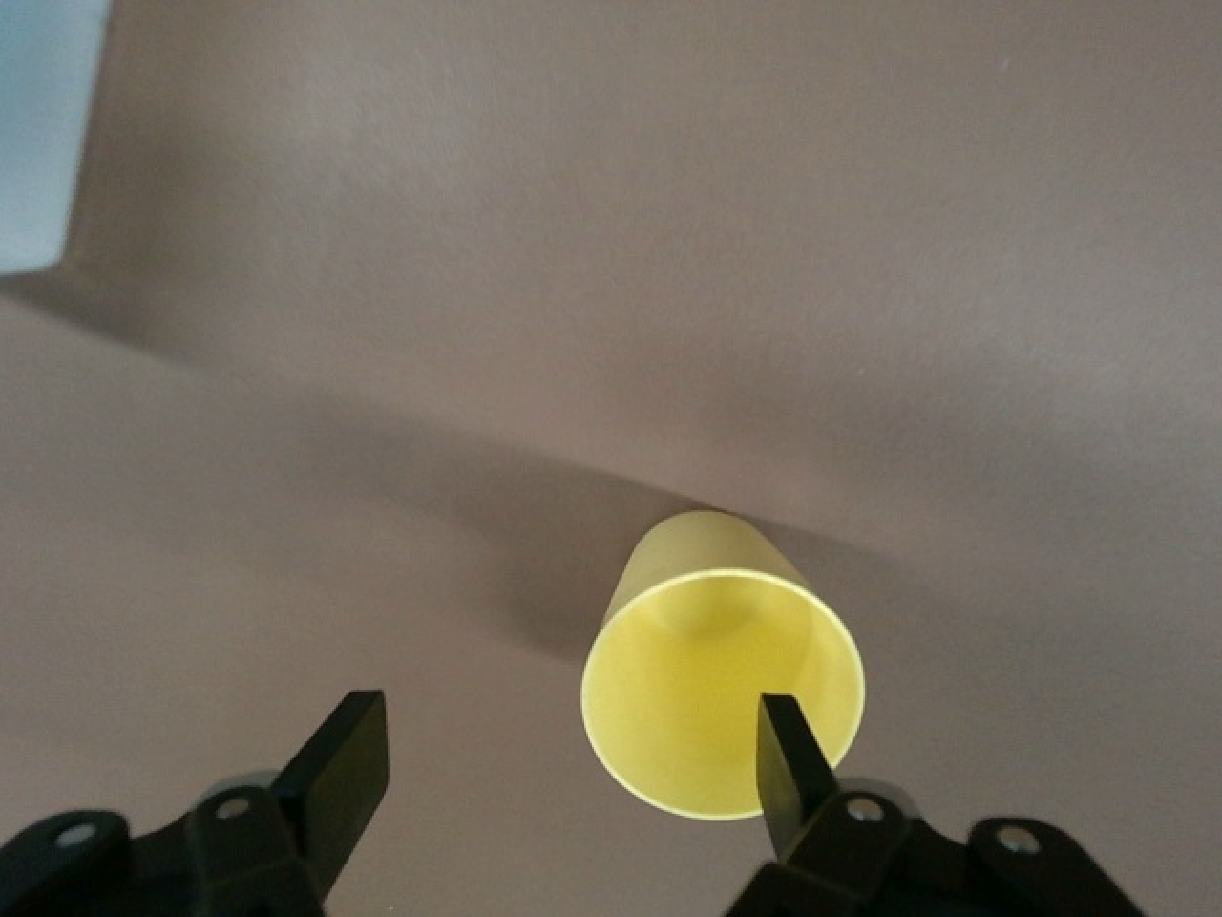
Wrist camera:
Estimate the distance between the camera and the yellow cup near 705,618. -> 273mm
